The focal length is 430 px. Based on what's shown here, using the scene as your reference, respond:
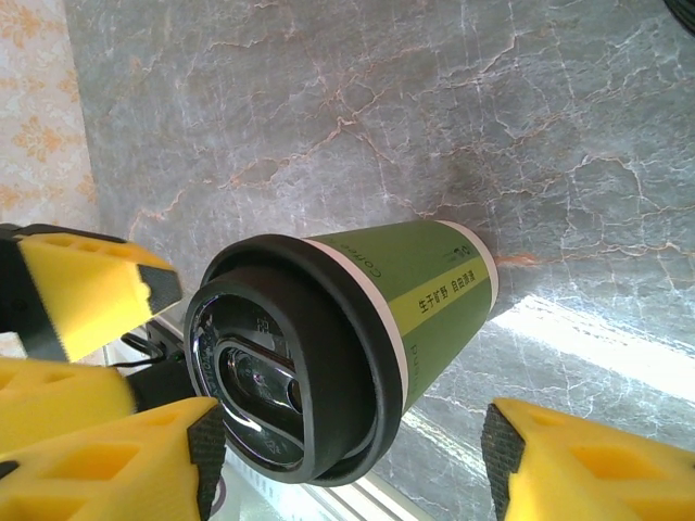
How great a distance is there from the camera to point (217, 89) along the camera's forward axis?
32.5 centimetres

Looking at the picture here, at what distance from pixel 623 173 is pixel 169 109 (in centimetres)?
36.0

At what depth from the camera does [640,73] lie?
5.96 inches

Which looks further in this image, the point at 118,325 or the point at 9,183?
the point at 9,183

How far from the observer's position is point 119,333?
184 mm

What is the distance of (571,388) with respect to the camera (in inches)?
7.72

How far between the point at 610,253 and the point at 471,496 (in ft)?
0.556

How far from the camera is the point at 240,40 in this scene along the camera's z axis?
29.3 centimetres

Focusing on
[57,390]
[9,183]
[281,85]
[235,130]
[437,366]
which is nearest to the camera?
[57,390]

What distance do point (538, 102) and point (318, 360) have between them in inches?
5.57

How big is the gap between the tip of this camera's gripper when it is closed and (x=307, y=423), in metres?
0.026

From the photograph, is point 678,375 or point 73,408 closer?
point 73,408

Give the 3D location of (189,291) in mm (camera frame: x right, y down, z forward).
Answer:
(-170, 36, 443)

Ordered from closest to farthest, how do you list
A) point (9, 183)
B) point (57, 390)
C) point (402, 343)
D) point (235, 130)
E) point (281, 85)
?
1. point (57, 390)
2. point (402, 343)
3. point (281, 85)
4. point (235, 130)
5. point (9, 183)

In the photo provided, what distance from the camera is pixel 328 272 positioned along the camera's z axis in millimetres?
123

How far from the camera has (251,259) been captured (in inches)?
5.51

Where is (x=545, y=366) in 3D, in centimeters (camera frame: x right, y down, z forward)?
(9.3, 5.2, 20.2)

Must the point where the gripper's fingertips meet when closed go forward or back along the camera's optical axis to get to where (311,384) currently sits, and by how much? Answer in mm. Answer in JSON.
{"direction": "forward", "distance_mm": 18}

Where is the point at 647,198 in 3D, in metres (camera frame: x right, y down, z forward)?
(0.112, -0.022, 0.159)

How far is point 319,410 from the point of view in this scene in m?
0.113

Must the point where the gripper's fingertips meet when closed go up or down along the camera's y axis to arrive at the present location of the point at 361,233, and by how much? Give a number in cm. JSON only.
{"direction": "up", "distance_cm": 4.4}

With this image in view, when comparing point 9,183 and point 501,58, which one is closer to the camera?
point 501,58

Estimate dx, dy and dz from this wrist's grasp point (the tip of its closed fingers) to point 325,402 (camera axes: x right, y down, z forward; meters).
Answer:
(-0.008, 0.004, 0.020)

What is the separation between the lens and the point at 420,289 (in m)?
0.144

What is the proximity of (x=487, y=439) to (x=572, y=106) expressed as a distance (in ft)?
0.455

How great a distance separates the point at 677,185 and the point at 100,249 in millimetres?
227

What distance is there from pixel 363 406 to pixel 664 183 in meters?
0.135
